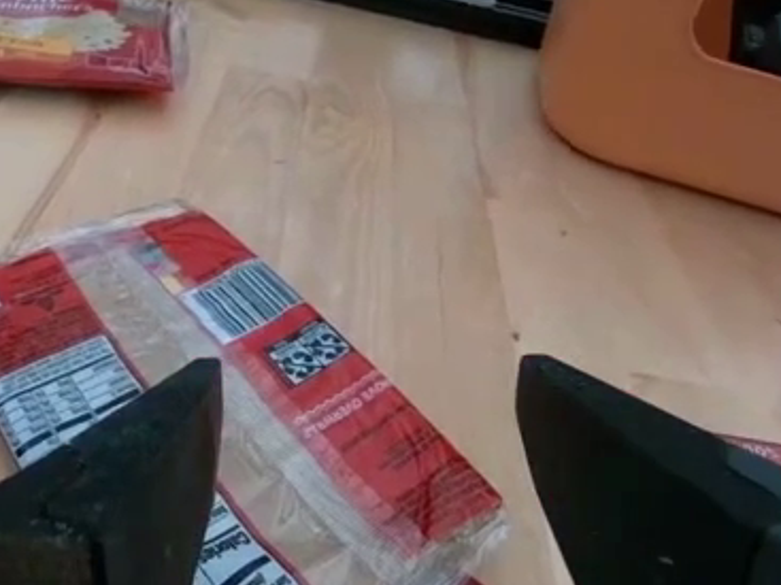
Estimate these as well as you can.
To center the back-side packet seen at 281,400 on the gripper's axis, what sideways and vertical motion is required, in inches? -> 0.6 left / 1.9 down
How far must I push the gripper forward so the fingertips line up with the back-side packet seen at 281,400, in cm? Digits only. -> 7.4
